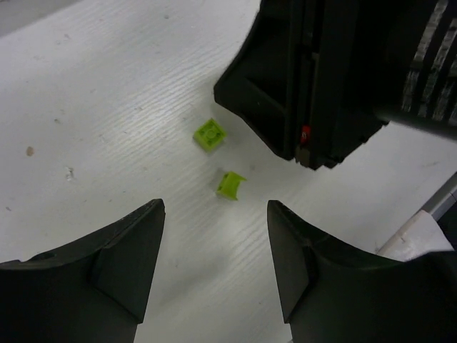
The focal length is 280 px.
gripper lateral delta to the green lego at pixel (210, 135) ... left by 7 millimetres
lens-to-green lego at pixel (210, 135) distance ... 189 millimetres
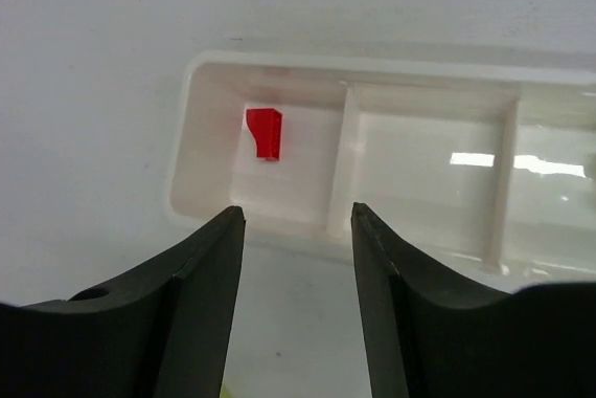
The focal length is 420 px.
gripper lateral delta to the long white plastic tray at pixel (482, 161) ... right by 104 millimetres
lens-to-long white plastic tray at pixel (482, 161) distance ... 237 millimetres
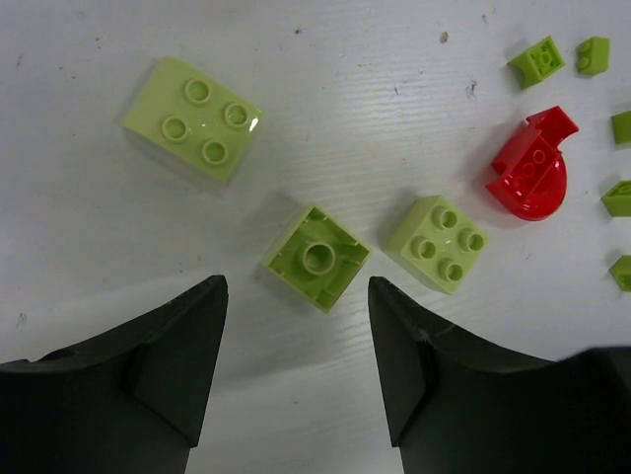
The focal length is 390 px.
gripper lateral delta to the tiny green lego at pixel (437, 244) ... right by 56 millimetres
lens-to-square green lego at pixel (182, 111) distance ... 140 millimetres
